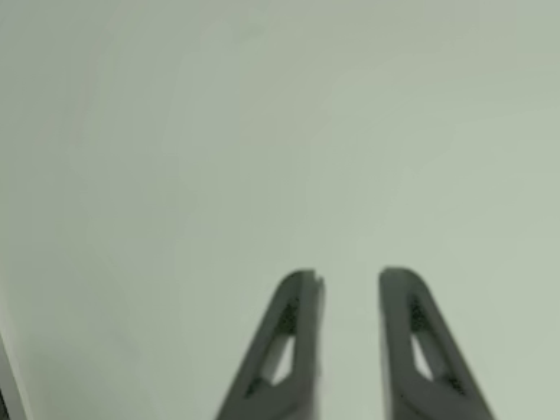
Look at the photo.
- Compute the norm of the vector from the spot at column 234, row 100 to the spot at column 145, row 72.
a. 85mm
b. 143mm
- a
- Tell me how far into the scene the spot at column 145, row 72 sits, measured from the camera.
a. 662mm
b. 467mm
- a
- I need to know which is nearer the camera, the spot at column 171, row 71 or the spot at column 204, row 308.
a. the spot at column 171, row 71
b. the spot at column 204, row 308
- a
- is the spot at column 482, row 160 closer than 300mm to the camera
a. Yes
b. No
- b
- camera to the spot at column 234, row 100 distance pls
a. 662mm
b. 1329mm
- a
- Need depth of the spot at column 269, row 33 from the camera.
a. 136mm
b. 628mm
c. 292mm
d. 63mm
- b
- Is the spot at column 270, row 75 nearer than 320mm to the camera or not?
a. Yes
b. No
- b
